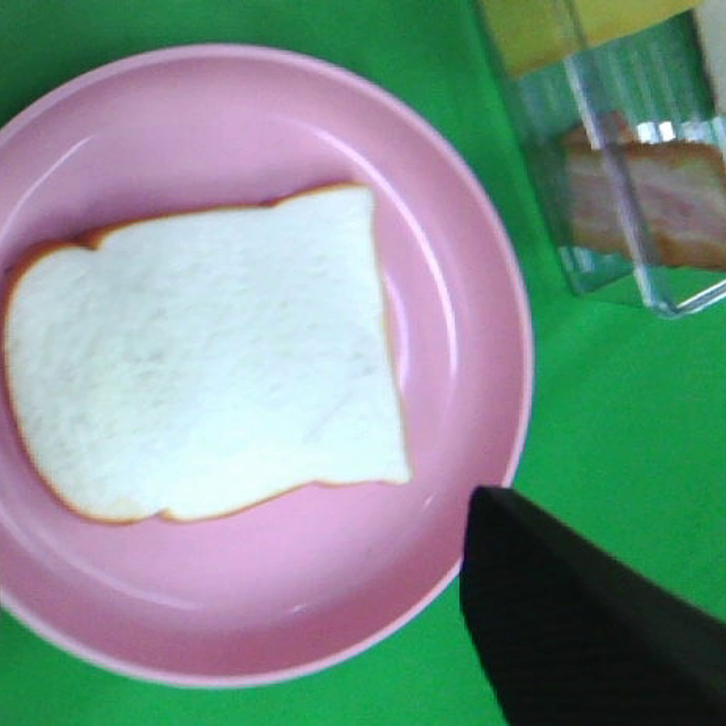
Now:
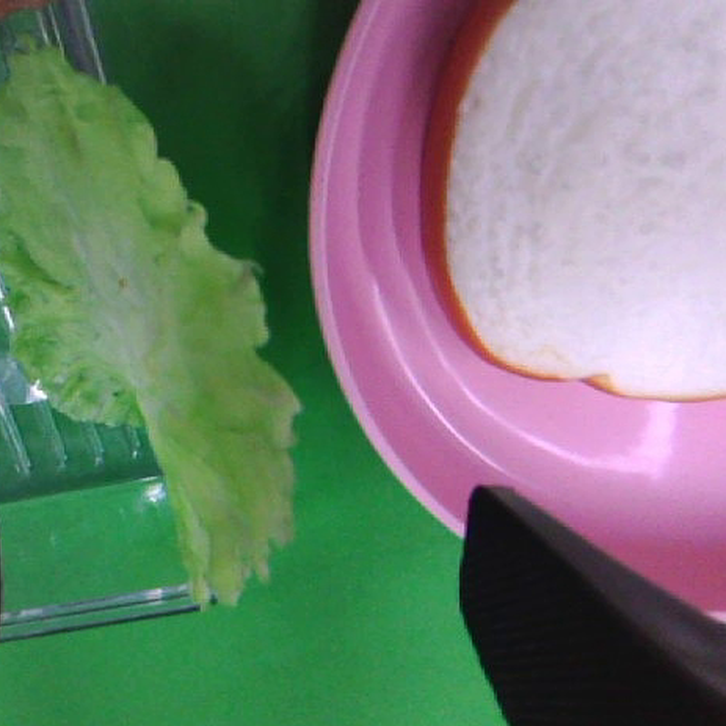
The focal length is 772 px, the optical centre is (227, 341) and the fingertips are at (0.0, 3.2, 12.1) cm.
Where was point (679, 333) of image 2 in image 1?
[203, 468]
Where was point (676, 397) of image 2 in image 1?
[220, 514]
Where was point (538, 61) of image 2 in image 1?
[51, 310]
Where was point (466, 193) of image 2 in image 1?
[28, 402]
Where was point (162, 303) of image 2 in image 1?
out of view
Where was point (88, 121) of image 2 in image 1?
out of view
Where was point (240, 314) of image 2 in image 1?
out of view
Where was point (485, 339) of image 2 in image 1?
[74, 503]
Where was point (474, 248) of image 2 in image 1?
[45, 439]
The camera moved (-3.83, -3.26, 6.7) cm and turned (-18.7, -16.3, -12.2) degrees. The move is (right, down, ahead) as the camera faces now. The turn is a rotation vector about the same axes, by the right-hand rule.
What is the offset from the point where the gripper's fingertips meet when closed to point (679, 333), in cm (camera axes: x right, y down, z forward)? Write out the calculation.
In image 1: (203, 468)
Lens distortion: small
With the camera's turn undone = (203, 468) rotated by (18.7, 16.3, 12.2) degrees = (427, 230)
Parallax in x = 427 - 679 = -252 px
Pixels from centre = 427 - 227 = 200 px
Depth = (focal length * move right - pixels from centre * move ahead) / parallax = (772 * (-3.83) - 200 * 6.7) / (-252) = (-2956.76 - 1340) / (-252) = -4296.76 / (-252) = 17.1 cm
Right of the camera = (x - centre x) * depth / focal length = (679 - 227) * 17.1 / 772 = 10.0 cm
Down from the camera = (y - centre y) * depth / focal length = (333 - 341) * 17.1 / 772 = -0.2 cm
Offset = (right, down, depth) - fingertips = (10.0, -0.2, 17.1) - (0.0, 3.2, 12.1) = (10.0, -3.4, 5.0) cm
If I closed now, would that point be between the fingertips? no
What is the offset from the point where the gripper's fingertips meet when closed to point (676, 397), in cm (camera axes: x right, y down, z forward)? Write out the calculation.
In image 1: (220, 514)
Lens distortion: small
With the camera's turn undone = (220, 514) rotated by (18.7, 16.3, 12.2) degrees = (433, 279)
Parallax in x = 433 - 676 = -243 px
Pixels from centre = 433 - 227 = 206 px
Depth = (focal length * move right - pixels from centre * move ahead) / parallax = (772 * (-3.83) - 206 * 6.7) / (-243) = (-2956.76 - 1380.2) / (-243) = -4336.96 / (-243) = 17.8 cm
Right of the camera = (x - centre x) * depth / focal length = (676 - 227) * 17.8 / 772 = 10.4 cm
Down from the camera = (y - centre y) * depth / focal length = (397 - 341) * 17.8 / 772 = 1.3 cm
Offset = (right, down, depth) - fingertips = (10.4, 1.3, 17.8) - (0.0, 3.2, 12.1) = (10.4, -1.9, 5.7) cm
If I closed now, would that point be between the fingertips? no
